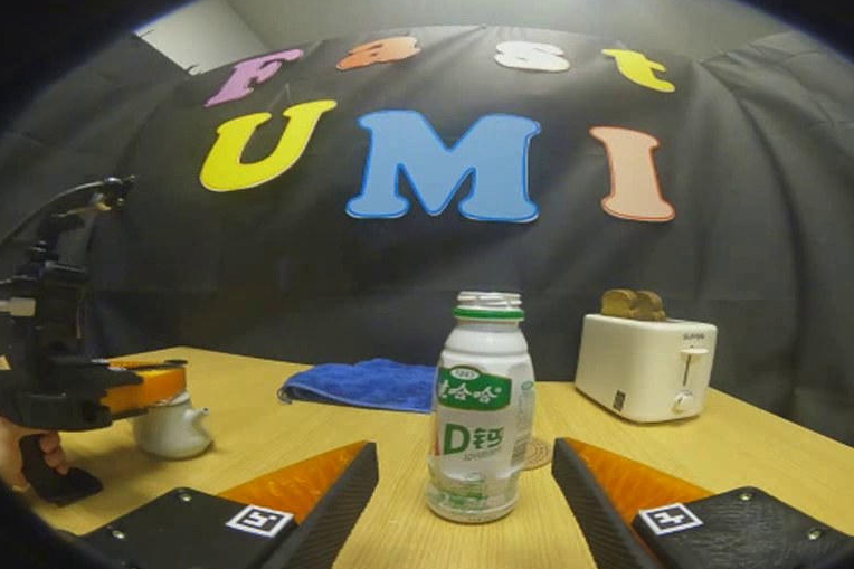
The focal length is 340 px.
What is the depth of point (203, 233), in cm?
59.4
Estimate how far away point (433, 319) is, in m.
0.60
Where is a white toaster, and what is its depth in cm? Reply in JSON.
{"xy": [644, 357], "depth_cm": 36.7}
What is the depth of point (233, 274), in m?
0.61
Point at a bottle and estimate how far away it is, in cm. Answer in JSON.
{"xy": [484, 390], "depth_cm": 18.1}
